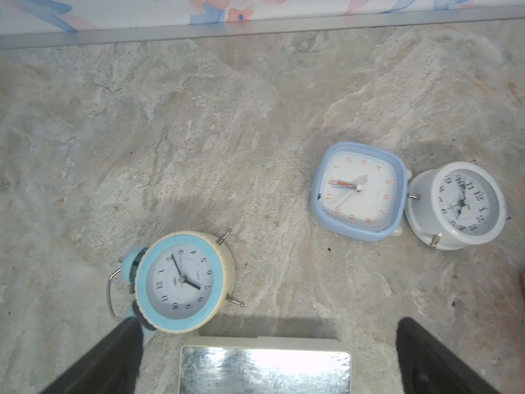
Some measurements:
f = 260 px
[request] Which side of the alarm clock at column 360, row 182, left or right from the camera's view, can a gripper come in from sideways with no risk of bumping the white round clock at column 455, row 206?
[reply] left
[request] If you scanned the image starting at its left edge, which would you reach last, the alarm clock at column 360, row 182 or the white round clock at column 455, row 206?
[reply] the white round clock
